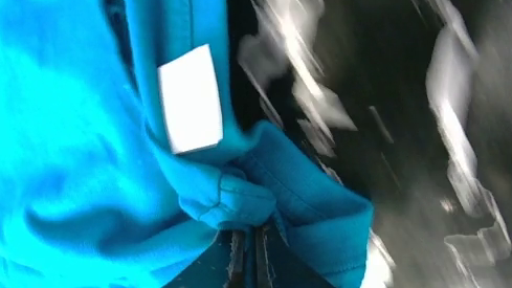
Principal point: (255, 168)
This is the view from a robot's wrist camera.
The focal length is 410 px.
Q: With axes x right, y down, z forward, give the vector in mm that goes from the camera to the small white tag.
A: (-20, -25, 127)
